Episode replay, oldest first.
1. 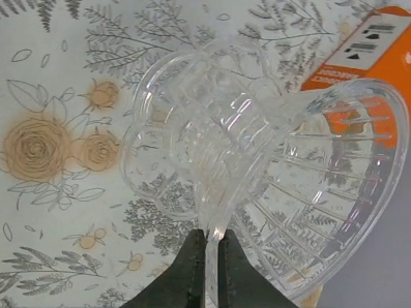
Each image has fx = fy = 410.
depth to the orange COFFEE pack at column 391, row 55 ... 37.1cm.
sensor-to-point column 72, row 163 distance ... 27.7cm.
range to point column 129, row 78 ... 28.8cm.
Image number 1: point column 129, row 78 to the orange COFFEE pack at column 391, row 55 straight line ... 24.0cm.
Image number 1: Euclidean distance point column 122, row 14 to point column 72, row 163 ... 10.5cm.
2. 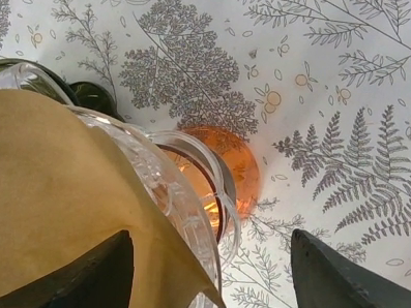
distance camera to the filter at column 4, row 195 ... 14.2cm.
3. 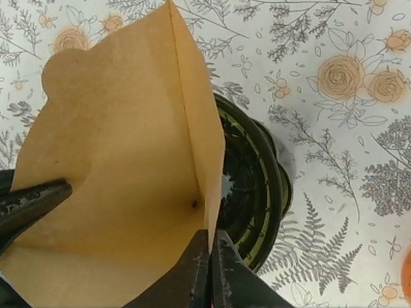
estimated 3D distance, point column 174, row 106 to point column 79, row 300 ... 8.6cm.
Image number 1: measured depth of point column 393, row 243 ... 46.5cm.
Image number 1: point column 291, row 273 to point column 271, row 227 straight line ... 2.6cm.
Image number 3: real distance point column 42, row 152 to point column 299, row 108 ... 27.4cm.
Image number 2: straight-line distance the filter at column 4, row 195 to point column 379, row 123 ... 25.6cm.
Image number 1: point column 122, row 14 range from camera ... 27.6cm.
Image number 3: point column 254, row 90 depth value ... 38.8cm.
